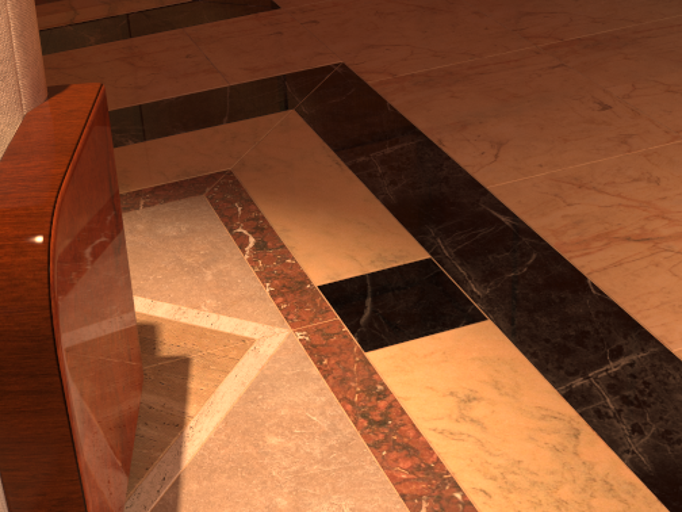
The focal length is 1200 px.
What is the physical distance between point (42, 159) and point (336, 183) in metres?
1.22

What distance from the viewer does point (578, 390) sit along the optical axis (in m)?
2.03

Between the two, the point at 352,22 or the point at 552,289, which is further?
the point at 352,22

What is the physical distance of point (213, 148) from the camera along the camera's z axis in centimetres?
288

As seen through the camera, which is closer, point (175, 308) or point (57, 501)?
point (57, 501)

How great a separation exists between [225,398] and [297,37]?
169 cm

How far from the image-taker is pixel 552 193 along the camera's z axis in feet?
8.56

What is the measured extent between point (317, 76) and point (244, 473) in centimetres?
157

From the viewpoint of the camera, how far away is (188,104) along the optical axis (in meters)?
3.11

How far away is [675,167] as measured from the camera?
268cm

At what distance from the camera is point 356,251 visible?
244 cm

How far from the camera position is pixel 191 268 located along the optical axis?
2.41 m

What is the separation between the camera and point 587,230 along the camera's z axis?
97.2 inches

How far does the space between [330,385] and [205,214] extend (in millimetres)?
674

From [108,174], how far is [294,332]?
0.56m

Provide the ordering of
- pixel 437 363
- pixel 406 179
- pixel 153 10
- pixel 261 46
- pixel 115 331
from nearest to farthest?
pixel 115 331
pixel 437 363
pixel 406 179
pixel 261 46
pixel 153 10

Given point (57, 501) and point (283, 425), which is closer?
point (57, 501)

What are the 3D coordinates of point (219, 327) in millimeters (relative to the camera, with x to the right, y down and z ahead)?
(-226, 132, 2233)

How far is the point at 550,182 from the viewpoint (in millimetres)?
2650

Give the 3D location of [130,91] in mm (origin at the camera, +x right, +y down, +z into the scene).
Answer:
(-572, -447, 3210)

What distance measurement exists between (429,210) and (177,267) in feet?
1.81

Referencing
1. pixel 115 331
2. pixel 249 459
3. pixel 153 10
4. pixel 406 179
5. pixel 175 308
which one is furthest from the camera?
pixel 153 10

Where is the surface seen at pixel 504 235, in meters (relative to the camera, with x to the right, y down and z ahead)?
(0.33, -0.04, 2.47)
